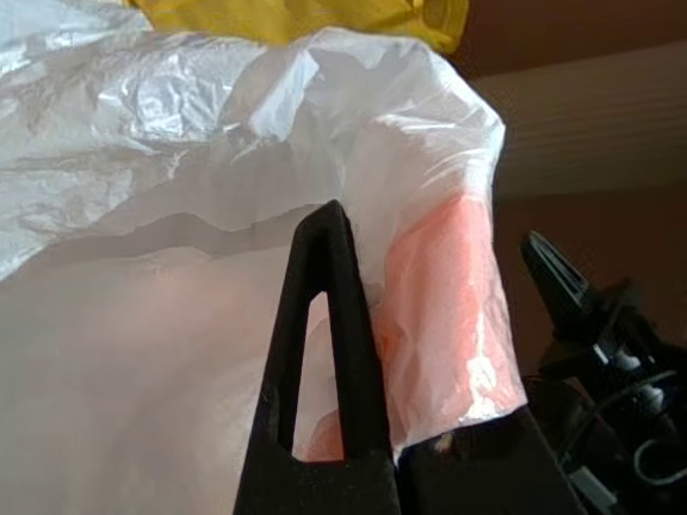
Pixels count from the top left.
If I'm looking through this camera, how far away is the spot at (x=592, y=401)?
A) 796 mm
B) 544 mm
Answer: B
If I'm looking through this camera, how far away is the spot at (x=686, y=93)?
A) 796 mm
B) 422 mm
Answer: A
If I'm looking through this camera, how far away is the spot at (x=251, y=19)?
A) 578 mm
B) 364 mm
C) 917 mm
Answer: C
